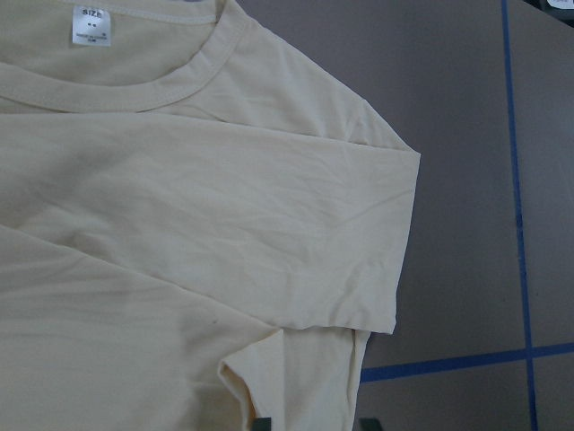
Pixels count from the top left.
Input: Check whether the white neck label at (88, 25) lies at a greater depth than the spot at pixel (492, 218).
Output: No.
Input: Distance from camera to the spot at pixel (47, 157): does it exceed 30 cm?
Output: No.
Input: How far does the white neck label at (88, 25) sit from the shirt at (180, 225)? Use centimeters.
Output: 13.0 cm
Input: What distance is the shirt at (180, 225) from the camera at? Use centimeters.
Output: The camera is 25.6 cm from the shirt at (180, 225).
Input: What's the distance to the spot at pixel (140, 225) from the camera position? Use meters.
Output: 0.245 m from the camera.
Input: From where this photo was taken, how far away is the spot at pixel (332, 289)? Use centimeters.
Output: That's 29.8 cm.
